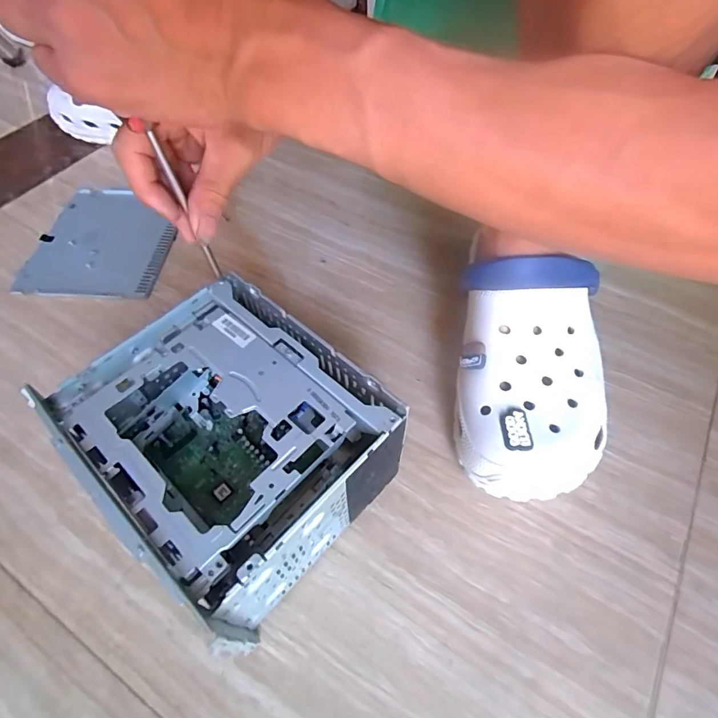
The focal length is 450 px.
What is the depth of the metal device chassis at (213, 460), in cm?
31.9
